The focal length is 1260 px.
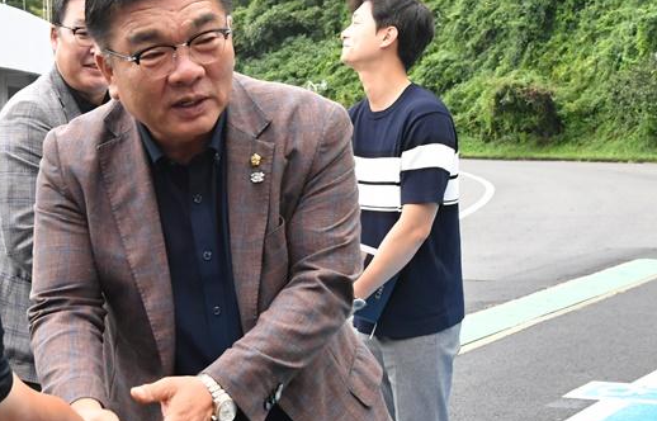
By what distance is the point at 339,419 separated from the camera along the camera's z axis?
2786 mm

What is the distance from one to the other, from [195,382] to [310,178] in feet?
1.88

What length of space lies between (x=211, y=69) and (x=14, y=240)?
1562 millimetres

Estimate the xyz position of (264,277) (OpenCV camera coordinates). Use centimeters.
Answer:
(-14, 15, 277)

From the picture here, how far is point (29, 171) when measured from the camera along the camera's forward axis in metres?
3.98

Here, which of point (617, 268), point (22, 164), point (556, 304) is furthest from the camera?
point (617, 268)

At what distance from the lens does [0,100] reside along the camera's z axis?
114 ft

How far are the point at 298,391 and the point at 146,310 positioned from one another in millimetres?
377

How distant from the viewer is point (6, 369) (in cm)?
179

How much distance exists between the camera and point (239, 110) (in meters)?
2.76

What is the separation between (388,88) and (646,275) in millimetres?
11204

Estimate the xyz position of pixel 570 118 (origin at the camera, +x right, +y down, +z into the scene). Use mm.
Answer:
(9048, -3431, 49898)

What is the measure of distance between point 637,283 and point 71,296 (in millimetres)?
12482

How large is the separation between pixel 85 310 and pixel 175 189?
1.09ft

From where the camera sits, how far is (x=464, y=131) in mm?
53554

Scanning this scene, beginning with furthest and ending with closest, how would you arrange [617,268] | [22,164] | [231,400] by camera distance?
[617,268] > [22,164] > [231,400]

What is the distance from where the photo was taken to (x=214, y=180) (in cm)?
276

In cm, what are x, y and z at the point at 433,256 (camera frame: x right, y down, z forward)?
(37, 17, 457)

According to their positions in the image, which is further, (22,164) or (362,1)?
(362,1)

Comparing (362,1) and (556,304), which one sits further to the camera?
(556,304)

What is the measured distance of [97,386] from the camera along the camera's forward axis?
260 cm

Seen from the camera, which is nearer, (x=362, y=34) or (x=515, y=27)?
(x=362, y=34)

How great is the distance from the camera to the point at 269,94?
2.83 metres
